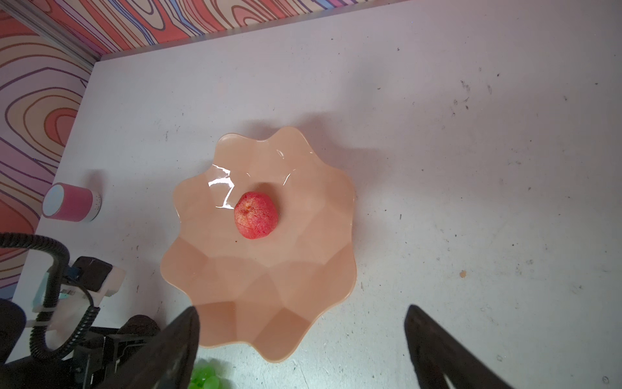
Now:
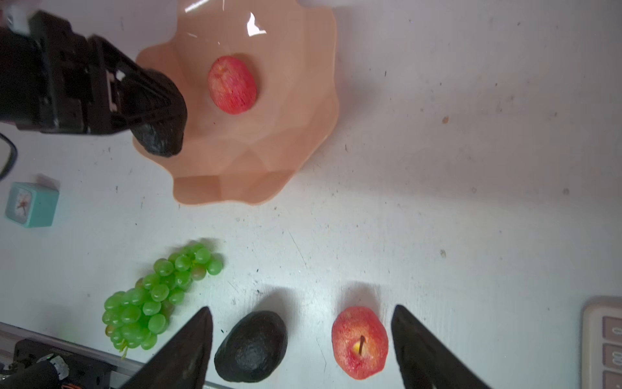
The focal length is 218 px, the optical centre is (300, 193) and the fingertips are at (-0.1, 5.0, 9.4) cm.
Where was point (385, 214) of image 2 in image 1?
[403, 368]
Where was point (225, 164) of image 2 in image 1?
[243, 287]
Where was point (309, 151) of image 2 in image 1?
[328, 307]
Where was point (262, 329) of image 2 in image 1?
out of view
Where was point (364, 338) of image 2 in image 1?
out of view
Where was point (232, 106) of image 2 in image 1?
[253, 236]
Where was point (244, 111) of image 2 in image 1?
[264, 236]
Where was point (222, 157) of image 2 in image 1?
[240, 277]
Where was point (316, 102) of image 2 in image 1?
[334, 247]
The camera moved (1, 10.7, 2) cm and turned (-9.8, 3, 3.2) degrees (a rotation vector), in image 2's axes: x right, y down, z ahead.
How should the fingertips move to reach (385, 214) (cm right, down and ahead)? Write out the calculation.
In image 1: (403, 368)
Lens distortion: small, but non-square pixels can throw off triangulation
Estimated depth ≈ 25.0 cm
Right of the camera ≈ 9.8 cm
Down from the camera ≈ 2.2 cm
From the fingertips = (right, down, depth) - fingertips = (9.8, 2.2, 25.0) - (-0.1, 5.0, 9.4) = (9.9, -2.8, 15.6) cm
Would the fingertips close on that exact spot? no
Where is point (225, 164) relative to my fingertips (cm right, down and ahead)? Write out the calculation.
In image 1: (243, 287)
Lens distortion: small, but non-square pixels can throw off triangulation
Estimated depth ≈ 28.3 cm
Right of the camera ≈ -9.6 cm
Down from the camera ≈ -3.5 cm
From the fingertips = (right, down, depth) - fingertips = (-9.6, -3.5, 28.3) - (-0.1, 5.0, 9.4) = (-9.5, -8.5, 18.9) cm
Would the fingertips close on that exact spot? no
